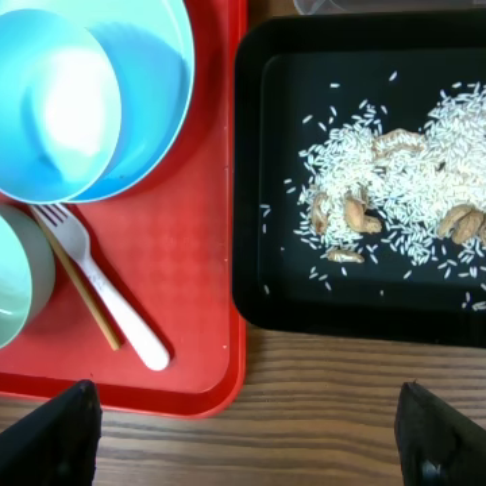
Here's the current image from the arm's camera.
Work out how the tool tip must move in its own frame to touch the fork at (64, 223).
Left 0.141 meters; down 0.054 meters; forward 0.235 meters.
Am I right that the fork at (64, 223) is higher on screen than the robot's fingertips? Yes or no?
Yes.
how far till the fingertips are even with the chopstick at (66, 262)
0.227 meters.
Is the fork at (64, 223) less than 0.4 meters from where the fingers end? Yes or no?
Yes.
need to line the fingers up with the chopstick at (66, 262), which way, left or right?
Left.
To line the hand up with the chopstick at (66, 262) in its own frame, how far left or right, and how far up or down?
Left 0.141 meters; down 0.083 meters.
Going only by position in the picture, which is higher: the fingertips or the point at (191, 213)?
The point at (191, 213).
